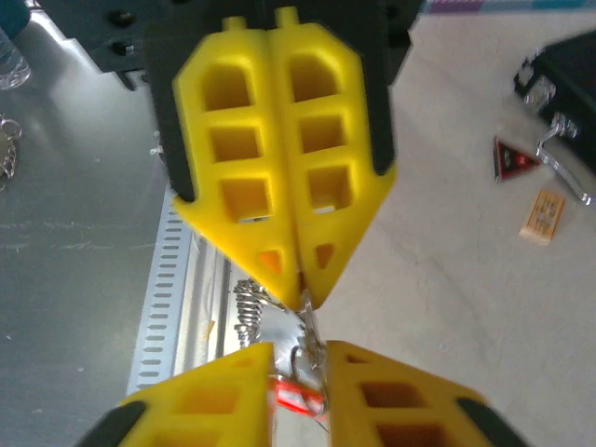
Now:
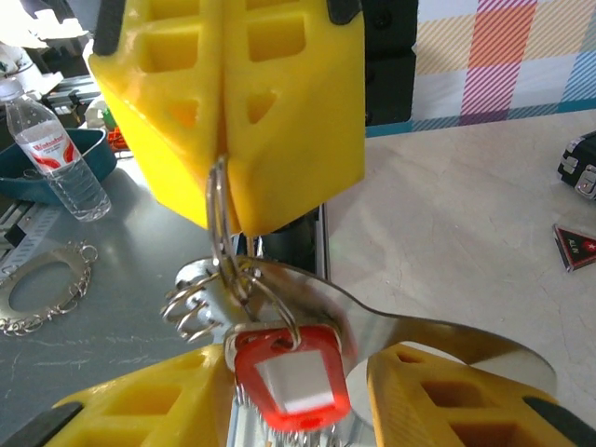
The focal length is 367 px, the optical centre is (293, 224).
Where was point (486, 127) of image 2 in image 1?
[456, 19]
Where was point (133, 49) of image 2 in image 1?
moved
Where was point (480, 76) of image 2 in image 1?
out of view
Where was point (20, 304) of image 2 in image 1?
out of view
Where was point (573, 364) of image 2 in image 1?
[479, 263]
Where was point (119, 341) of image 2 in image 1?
[58, 226]
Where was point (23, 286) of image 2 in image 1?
out of view
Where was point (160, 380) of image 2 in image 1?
on the gripper
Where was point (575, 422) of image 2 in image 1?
on the gripper
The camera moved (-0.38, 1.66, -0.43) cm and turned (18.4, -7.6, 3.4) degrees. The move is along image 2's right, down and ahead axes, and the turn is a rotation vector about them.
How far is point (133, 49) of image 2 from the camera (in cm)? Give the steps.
Same point in image 1: it moved, so can't triangulate
Estimated depth ≈ 6.5 cm
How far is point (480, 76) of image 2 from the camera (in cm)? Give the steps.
Same point in image 1: out of view, so can't triangulate
Estimated depth ≈ 63.4 cm
